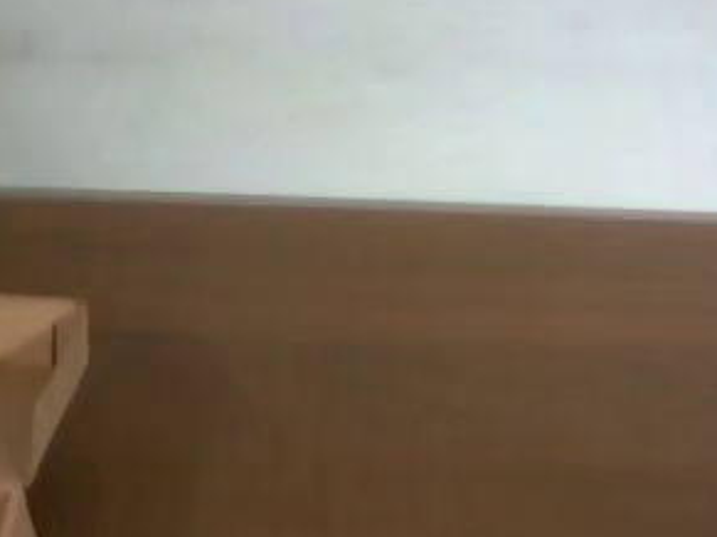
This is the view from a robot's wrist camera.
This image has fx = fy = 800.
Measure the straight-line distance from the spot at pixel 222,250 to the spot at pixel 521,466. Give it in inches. approximately 10.4 in
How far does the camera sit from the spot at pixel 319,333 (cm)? approximately 55.0 cm
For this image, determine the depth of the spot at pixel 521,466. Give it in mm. approximately 489 mm
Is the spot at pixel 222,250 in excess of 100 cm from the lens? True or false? false
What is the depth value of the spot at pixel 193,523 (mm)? approximately 425 mm
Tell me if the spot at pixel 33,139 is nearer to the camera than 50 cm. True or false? false
